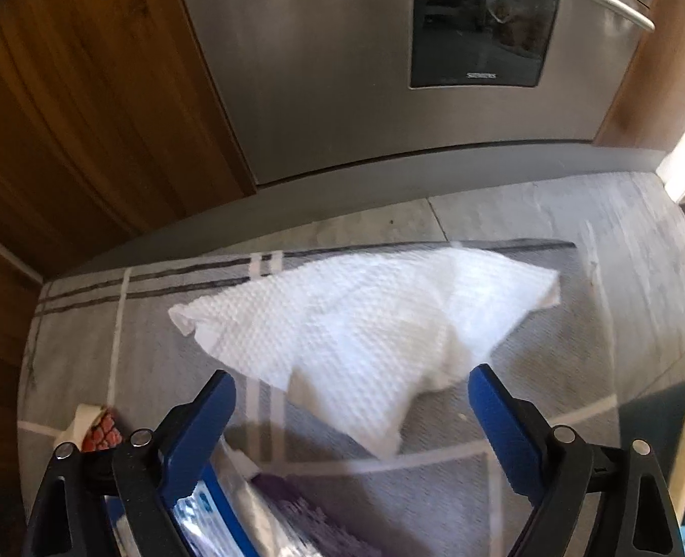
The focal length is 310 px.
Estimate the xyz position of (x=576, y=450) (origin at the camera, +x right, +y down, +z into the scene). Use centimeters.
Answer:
(6.1, 4.5, 5.5)

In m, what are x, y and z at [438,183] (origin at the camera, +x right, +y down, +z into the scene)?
(0.154, -0.154, 0.472)

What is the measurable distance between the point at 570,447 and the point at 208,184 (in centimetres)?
42.1

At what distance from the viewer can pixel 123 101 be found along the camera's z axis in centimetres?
22.1

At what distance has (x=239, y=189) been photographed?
1.276 ft

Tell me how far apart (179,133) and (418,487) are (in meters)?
0.379

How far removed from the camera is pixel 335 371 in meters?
0.126

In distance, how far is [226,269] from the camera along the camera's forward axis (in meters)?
0.199

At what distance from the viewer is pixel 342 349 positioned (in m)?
0.131

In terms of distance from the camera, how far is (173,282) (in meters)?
0.200

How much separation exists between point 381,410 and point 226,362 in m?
0.092

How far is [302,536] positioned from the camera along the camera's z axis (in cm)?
9.8

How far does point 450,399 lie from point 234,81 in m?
0.326

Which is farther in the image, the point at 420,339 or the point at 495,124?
the point at 495,124

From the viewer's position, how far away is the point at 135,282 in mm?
205

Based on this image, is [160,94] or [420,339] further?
[160,94]

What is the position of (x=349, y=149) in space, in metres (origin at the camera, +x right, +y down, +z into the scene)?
(0.009, -0.165, 0.377)

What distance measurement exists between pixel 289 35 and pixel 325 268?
23.1 centimetres

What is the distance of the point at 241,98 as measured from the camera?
27.4 cm

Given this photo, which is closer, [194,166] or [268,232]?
[194,166]

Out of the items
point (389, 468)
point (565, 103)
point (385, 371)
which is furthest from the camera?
point (565, 103)

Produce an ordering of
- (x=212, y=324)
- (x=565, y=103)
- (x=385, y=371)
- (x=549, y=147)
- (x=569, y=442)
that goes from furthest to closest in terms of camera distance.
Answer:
(x=549, y=147), (x=565, y=103), (x=212, y=324), (x=385, y=371), (x=569, y=442)

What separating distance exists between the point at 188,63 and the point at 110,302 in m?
0.227
